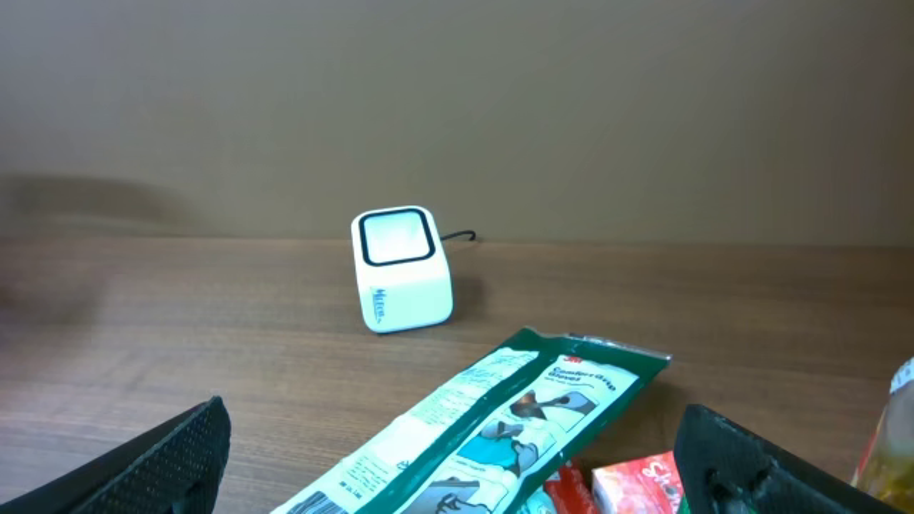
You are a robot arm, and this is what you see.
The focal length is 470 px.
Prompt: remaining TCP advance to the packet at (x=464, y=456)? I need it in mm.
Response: about 127 mm

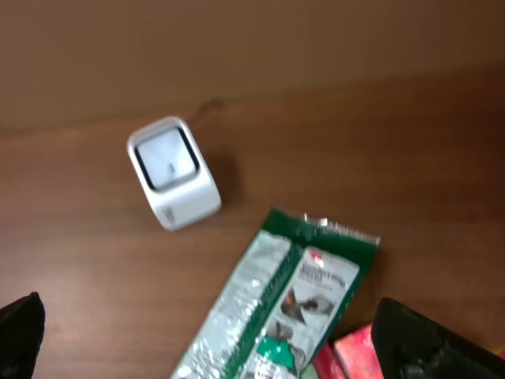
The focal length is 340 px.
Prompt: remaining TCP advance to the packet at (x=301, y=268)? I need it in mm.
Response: about 244 mm

